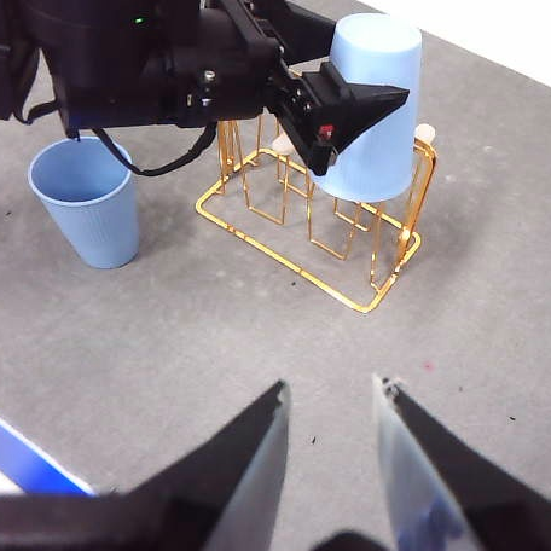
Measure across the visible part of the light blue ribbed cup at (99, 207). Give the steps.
Actual size ≈ 12.1 cm
Opposite edges: (55, 143), (133, 256)
Apparent size = √((133 - 55)² + (256 - 143)²) = 137 px
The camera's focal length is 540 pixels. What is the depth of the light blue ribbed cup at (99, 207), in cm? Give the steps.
Depth = focal length · actual size / apparent size = 540 · 12.1 / 137 = 47.7 cm
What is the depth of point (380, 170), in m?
0.398
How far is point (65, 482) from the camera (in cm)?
42.7
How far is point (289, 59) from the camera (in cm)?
36.5
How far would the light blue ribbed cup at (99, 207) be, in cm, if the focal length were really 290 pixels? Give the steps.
Depth = focal length · actual size / apparent size = 290 · 12.1 / 137 = 25.6 cm
